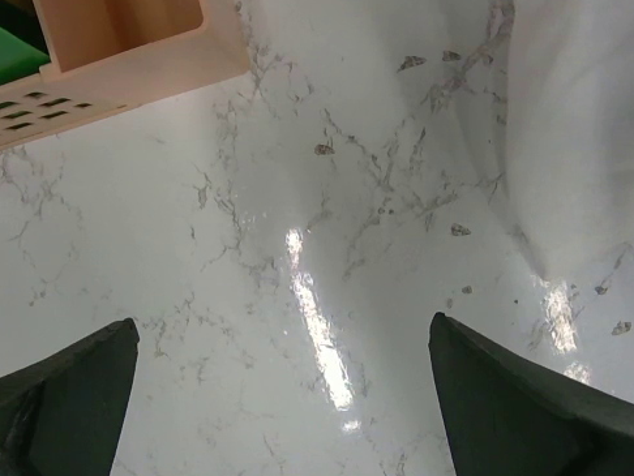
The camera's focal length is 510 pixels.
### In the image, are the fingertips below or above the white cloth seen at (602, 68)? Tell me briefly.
The fingertips appear below the white cloth seen at (602, 68) in the image.

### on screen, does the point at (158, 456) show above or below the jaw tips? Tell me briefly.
In the photo, the point at (158, 456) is below the jaw tips.

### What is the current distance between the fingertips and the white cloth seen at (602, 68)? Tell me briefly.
Around 218 mm to the white cloth.

